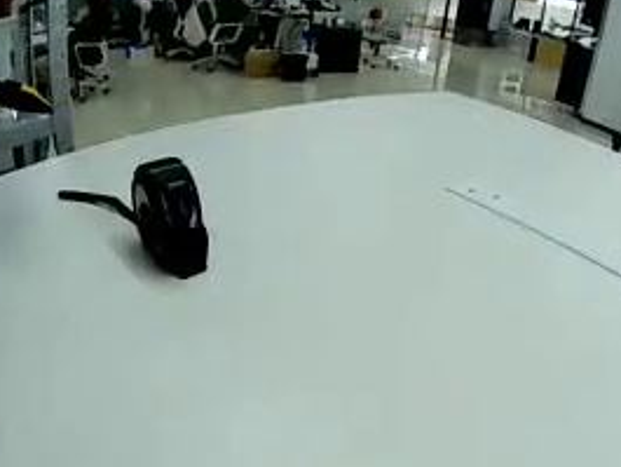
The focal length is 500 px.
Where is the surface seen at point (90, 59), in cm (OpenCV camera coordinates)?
(-211.8, -172.8, 426.6)

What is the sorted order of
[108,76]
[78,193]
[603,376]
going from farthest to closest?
1. [108,76]
2. [78,193]
3. [603,376]

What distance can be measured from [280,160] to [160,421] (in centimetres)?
46.7

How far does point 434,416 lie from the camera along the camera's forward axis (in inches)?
11.69

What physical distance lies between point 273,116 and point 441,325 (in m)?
0.622

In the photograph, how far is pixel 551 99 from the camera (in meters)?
5.355

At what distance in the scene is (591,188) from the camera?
721 mm

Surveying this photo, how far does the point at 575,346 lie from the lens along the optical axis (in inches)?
14.36

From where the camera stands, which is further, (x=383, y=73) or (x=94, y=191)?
(x=383, y=73)

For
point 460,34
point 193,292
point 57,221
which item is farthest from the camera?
point 460,34

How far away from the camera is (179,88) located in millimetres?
4512

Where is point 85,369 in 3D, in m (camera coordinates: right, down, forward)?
(-0.163, 0.091, 0.320)

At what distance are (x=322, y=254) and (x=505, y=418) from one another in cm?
23.3

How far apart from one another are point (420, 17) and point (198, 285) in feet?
21.629

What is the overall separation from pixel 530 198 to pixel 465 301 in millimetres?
307

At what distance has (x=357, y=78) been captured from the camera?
4.974m

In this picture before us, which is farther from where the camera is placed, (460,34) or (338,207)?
(460,34)

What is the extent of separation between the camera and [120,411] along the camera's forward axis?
288mm

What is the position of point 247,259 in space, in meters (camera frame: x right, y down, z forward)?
(-0.058, 0.023, 0.455)

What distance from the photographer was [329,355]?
1.131ft

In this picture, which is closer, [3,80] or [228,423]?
[228,423]

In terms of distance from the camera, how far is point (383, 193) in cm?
60.8

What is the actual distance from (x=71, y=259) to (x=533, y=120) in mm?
1053
